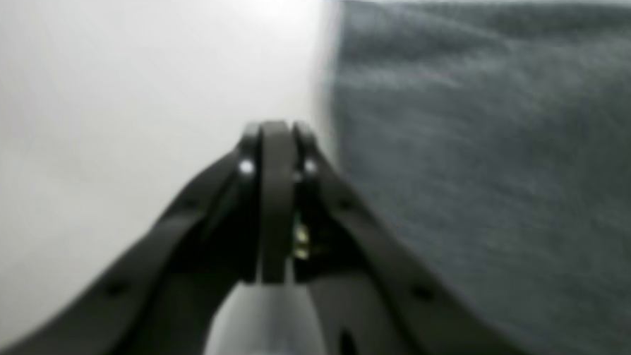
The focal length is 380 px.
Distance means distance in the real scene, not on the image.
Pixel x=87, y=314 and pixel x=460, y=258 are 13 centimeters apart.
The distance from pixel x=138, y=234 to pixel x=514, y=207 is 16 centimeters.
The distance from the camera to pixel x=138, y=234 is 16 centimeters.
